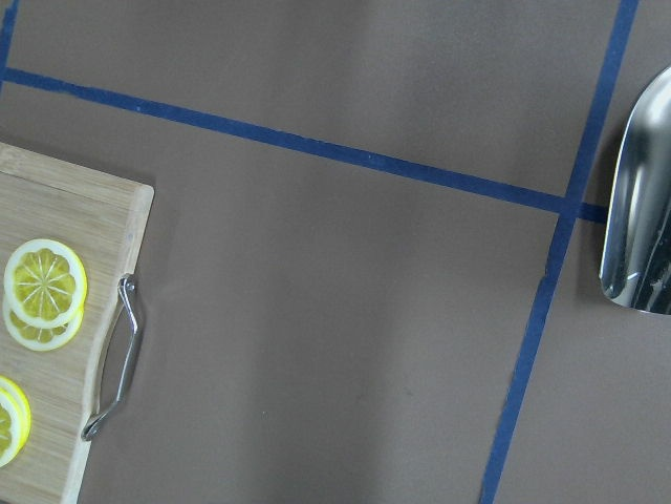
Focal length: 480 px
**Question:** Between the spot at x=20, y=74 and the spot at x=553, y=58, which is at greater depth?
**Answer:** spot at x=20, y=74

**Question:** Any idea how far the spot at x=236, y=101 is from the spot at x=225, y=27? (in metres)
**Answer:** 0.049

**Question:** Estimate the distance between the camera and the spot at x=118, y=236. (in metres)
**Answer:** 0.321

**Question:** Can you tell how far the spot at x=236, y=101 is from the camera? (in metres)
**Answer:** 0.323

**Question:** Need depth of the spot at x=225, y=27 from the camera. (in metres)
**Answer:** 0.323

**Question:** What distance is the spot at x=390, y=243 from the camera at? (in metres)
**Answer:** 0.312

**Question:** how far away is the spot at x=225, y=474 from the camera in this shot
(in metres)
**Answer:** 0.333

